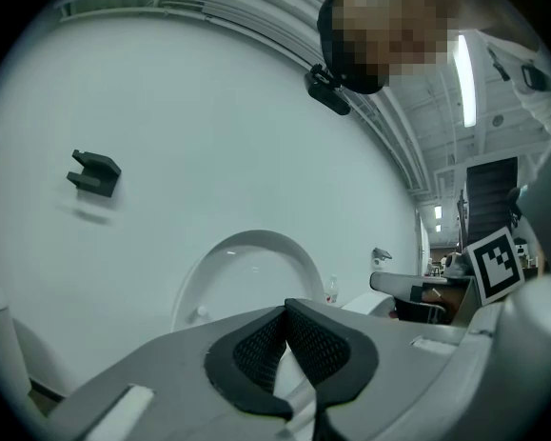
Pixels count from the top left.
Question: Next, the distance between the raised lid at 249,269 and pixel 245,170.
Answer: 16.2 in

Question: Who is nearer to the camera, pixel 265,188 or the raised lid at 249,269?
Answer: The raised lid at 249,269

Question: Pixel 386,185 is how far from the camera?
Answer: 58.3 in

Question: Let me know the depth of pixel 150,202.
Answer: 14.7 in

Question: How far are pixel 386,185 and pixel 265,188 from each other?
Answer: 66.5 in

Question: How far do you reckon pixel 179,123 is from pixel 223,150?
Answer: 8.2 in

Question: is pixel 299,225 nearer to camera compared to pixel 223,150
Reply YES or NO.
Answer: NO

